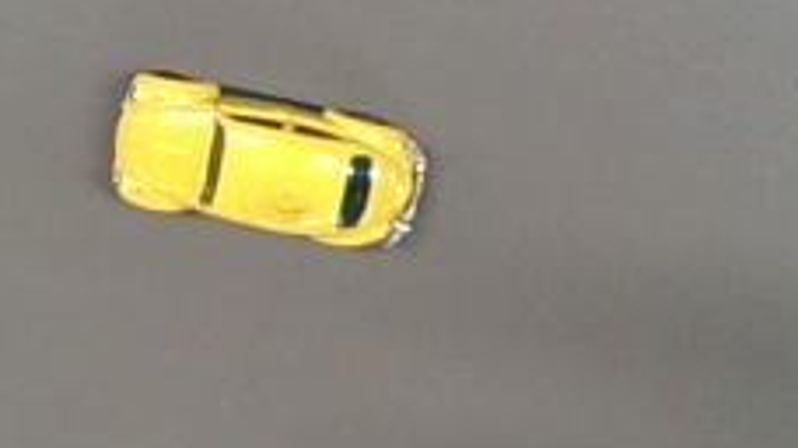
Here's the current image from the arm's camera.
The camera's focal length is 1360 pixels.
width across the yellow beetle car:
4.4 centimeters
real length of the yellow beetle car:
10.7 centimeters
